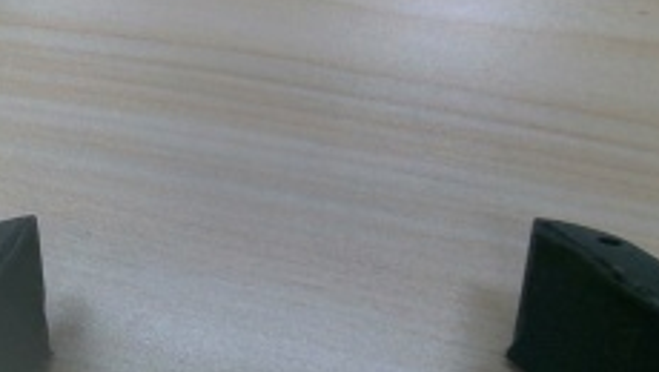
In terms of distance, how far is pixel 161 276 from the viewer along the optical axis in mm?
107

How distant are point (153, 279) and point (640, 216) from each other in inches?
3.65

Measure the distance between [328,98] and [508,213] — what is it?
4.2 centimetres

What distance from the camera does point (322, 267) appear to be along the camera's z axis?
113 millimetres

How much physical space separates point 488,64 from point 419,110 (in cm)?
2.1

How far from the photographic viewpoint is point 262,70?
0.442 feet

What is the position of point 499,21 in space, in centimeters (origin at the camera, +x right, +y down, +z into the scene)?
(3.8, -3.7, 15.1)

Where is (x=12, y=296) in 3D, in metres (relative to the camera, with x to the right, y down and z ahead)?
(-0.041, 0.014, 0.074)

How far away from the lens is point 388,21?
14.7cm

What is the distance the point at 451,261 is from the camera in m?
0.118

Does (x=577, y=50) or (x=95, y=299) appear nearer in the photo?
(x=95, y=299)

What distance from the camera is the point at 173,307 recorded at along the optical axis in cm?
10.4

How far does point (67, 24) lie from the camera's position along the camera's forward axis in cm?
13.4

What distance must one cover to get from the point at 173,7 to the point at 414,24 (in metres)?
0.055

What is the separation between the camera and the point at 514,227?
12.4 centimetres

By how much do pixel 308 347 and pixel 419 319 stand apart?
0.020 meters

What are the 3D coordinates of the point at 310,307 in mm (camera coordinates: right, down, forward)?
(-3, 21, 109)

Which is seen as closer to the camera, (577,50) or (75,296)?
(75,296)

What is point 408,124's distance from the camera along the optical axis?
0.133m

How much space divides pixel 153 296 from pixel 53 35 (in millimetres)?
67
